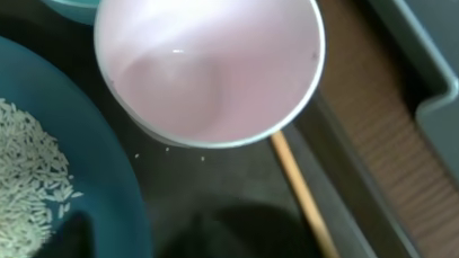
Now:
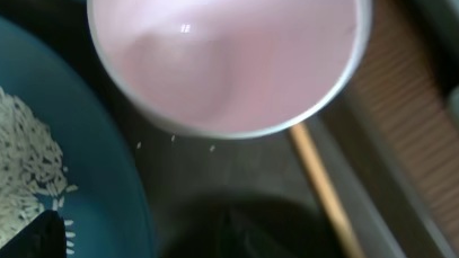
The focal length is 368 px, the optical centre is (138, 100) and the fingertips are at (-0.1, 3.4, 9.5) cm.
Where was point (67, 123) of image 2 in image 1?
[72, 136]
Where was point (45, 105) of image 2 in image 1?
[53, 120]
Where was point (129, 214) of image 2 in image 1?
[129, 215]
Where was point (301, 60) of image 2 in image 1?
[272, 83]
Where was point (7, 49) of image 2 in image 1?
[17, 69]
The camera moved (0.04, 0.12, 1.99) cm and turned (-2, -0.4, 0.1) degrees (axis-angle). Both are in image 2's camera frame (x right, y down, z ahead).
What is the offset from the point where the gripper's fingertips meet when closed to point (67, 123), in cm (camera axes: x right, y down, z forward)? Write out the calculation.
Same point in image 1: (72, 136)
Lens distortion: small
Corrected for the turn = (72, 136) rotated by (2, 0.4, -0.1) degrees = (75, 123)
Disparity in x = 75 - 67 = 8 px, too small to triangulate
Depth by eye ≈ 15.1 cm
Right of the camera = (x - centre x) × depth / focal length = (67 - 138) × 15.1 / 368 = -2.9 cm
Down from the camera = (y - centre y) × depth / focal length = (123 - 100) × 15.1 / 368 = 0.9 cm
Offset = (right, down, depth) - fingertips = (-2.9, 0.9, 15.1) - (-0.1, 3.4, 9.5) = (-2.8, -2.5, 5.6) cm
Between the fingers? no
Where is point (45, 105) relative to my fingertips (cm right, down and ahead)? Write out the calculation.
Same point in image 1: (53, 120)
Lens distortion: small
Corrected for the turn = (53, 120) rotated by (2, 0.4, -0.1) degrees = (56, 107)
Disparity in x = 56 - 45 = 11 px
Pixels from centre = 56 - 138 = -82 px
Depth = (focal length × move right - pixels from centre × move ahead) / disparity = (368 × 0.04 - (-82) × 1.99) / 11 = (14.72 - (-163.18)) / 11 = 177.9 / 11 = 16.2 cm
Right of the camera = (x - centre x) × depth / focal length = (45 - 138) × 16.2 / 368 = -4.1 cm
Down from the camera = (y - centre y) × depth / focal length = (105 - 100) × 16.2 / 368 = 0.2 cm
Offset = (right, down, depth) - fingertips = (-4.1, 0.2, 16.2) - (-0.1, 3.4, 9.5) = (-4.0, -3.2, 6.7) cm
Between the fingers? no
